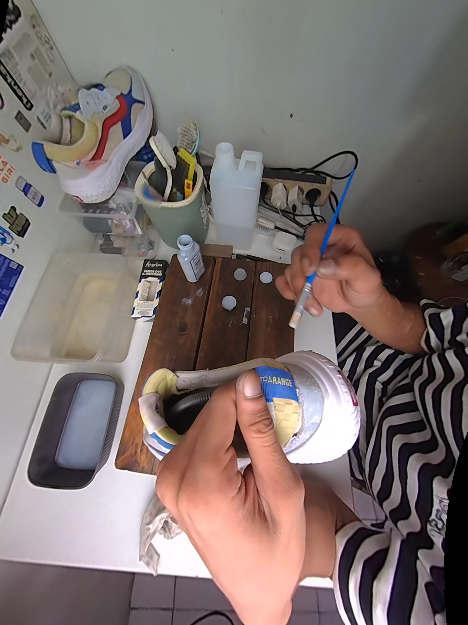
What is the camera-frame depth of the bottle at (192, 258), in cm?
38.1
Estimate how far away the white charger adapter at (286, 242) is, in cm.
48.4
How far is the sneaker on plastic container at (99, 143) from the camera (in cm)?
38.4
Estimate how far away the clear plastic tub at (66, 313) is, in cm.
40.8
